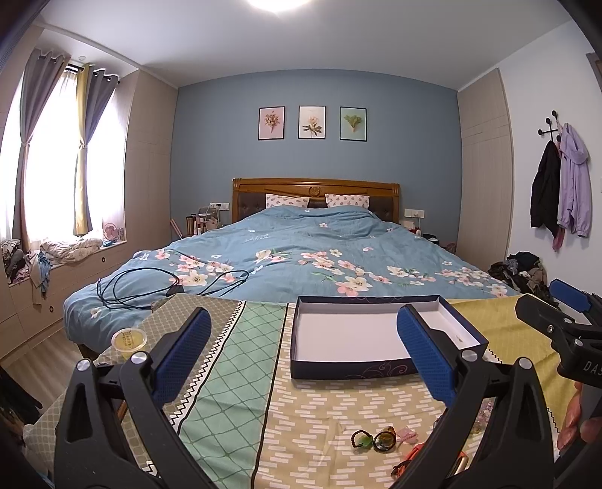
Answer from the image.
Between point (354, 423) and point (199, 201), the greater distance from the camera belongs to point (199, 201).
Measured in 3D, the distance from point (261, 345) to point (375, 343) is 0.18 m.
The estimated depth of point (229, 236) from the camera is 1.41 m.
